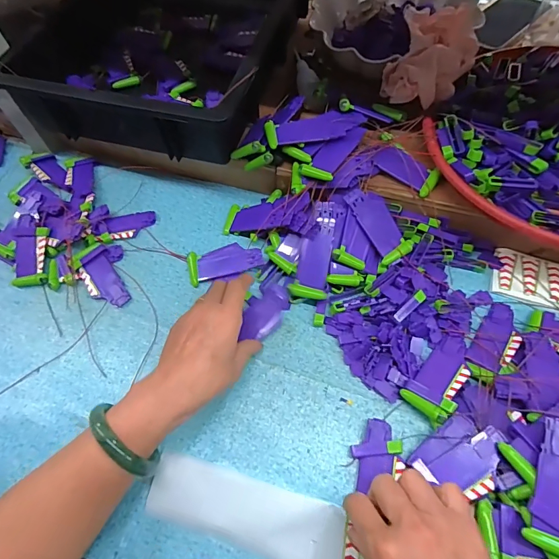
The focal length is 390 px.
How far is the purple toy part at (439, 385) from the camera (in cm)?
37.5
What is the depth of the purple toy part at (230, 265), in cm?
46.0
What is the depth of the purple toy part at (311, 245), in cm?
42.6
